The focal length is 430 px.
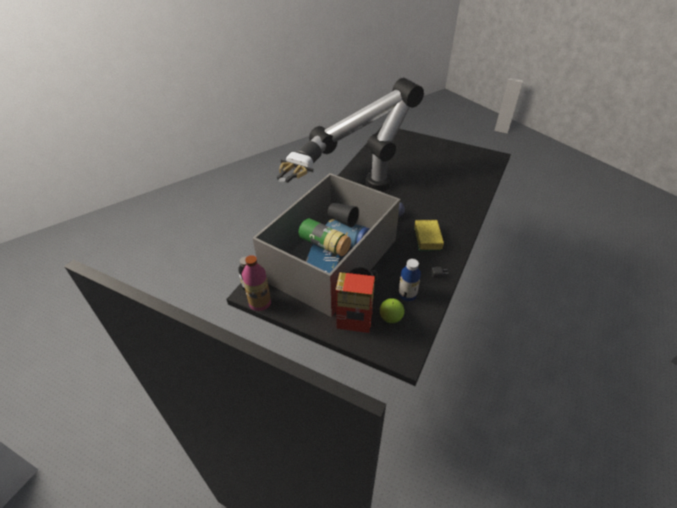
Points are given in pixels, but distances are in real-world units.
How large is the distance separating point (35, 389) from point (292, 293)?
5.331ft

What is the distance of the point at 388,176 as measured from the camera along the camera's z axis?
1.628 meters

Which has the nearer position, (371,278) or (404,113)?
(371,278)

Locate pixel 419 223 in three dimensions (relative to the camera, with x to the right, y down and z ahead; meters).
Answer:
(0.271, -0.103, 1.430)

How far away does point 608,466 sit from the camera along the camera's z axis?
69.76 inches

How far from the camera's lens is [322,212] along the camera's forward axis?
1.458 metres

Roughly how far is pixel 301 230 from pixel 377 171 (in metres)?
0.478

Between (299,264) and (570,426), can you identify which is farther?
(570,426)

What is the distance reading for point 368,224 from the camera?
144.1 cm

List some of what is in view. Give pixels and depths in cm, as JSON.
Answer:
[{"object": "cup", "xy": [343, 213], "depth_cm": 128.2}, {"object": "sponge", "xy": [428, 235], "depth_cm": 138.4}, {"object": "box", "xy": [354, 302], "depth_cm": 107.6}, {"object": "bottle", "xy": [410, 281], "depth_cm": 117.6}]

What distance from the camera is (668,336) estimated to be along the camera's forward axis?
2228 millimetres

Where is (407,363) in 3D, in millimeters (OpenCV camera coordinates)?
(176, 279, 1088)

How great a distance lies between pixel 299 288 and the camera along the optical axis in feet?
3.929

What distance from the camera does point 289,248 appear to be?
1.364 m

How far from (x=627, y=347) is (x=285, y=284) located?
1.926m

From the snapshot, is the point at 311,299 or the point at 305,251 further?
the point at 305,251

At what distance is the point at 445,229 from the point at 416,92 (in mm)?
464

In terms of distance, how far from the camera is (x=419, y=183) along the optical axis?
165.5 centimetres
